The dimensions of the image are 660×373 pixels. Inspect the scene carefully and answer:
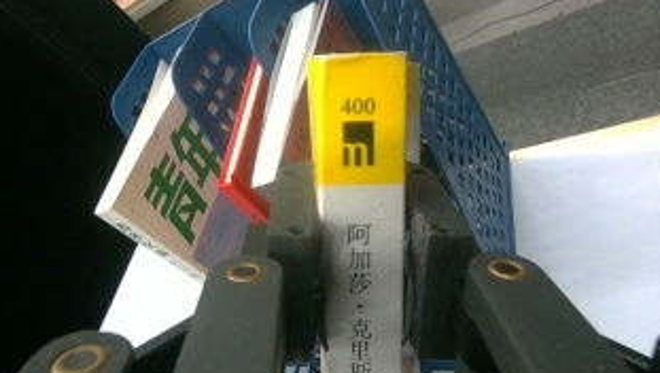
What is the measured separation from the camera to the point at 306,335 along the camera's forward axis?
81 mm

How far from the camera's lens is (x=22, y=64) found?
1425mm

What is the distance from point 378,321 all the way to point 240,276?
3.2 cm

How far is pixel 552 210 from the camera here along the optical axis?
412mm

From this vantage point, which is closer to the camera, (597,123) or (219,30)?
(219,30)

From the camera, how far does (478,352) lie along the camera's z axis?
7.3 centimetres

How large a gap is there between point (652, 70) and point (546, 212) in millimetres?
1055

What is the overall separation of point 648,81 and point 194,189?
49.95 inches

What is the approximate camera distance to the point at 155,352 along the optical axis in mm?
64

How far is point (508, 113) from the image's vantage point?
1.36 m

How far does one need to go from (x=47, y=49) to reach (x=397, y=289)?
166.6 cm

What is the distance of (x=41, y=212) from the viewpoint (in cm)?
143.2

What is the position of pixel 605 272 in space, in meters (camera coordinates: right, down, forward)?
(0.209, 0.065, 0.360)

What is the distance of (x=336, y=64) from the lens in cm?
7.8

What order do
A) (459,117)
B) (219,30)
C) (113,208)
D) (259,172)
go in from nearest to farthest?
(259,172), (113,208), (459,117), (219,30)

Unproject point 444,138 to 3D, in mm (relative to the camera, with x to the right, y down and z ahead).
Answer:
(78, -33, 317)

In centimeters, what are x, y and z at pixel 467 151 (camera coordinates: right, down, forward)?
(10.5, -2.7, 35.8)

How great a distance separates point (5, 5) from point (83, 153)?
519 mm

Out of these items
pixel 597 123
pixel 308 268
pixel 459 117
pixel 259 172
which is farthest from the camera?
pixel 597 123

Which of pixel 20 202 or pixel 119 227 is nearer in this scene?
pixel 119 227

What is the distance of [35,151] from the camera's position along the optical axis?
56.52 inches

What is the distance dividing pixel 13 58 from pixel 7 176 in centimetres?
38.5

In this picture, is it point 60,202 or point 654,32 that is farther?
point 60,202
